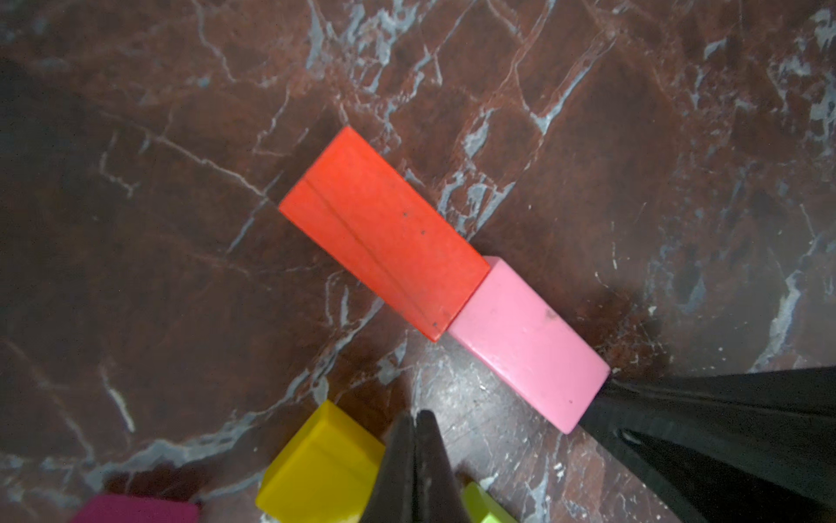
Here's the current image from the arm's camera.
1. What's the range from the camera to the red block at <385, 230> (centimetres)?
8.6 cm
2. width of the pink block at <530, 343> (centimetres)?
2.8 cm
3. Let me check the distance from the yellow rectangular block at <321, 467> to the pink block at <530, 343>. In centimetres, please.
7.4 cm
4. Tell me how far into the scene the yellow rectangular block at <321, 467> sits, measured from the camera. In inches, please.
3.4 in
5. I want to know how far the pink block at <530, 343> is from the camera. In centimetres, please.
9.9 cm
